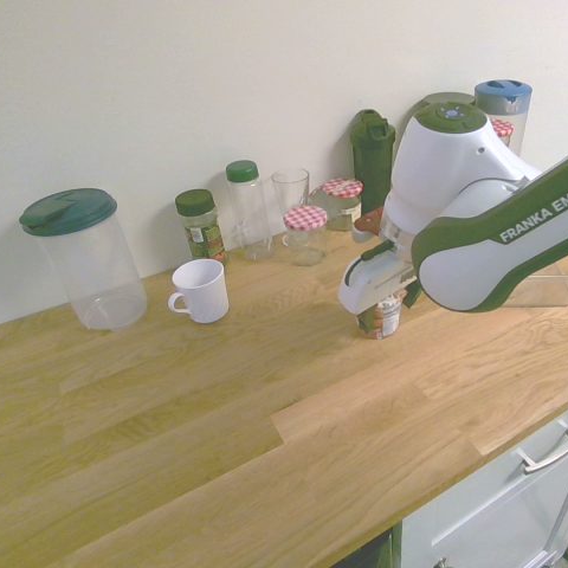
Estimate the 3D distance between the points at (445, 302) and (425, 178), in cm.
13.0
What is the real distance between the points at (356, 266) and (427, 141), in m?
0.166
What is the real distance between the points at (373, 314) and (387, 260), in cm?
11.6
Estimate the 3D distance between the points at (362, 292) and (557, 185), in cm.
28.2
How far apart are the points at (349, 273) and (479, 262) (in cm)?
19.0
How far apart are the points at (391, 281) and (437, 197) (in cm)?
14.9
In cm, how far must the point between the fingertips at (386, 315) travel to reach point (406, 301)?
4.1
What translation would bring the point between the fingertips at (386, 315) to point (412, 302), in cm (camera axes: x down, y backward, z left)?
-2.0, -0.2, -4.1
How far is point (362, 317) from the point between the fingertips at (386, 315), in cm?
6.2
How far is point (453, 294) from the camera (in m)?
0.416
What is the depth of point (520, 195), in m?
0.353
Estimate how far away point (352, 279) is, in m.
0.555
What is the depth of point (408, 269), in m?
0.607
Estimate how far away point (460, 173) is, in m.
0.460
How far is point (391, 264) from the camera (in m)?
0.564
